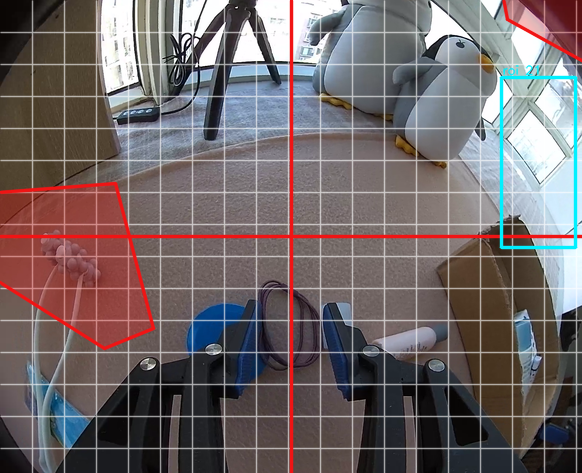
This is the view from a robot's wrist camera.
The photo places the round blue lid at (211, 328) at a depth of 119 mm.
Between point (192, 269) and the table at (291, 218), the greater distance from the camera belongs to the table at (291, 218).
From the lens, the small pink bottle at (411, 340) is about 131 mm away.
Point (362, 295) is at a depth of 160 mm.
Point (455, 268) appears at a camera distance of 160 mm.
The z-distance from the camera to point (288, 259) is 163 mm.
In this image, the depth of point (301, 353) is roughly 134 mm.
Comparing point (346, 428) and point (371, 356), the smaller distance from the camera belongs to point (371, 356).
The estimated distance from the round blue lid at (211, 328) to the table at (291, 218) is 103 mm.
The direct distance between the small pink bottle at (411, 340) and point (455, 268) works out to 83 mm.
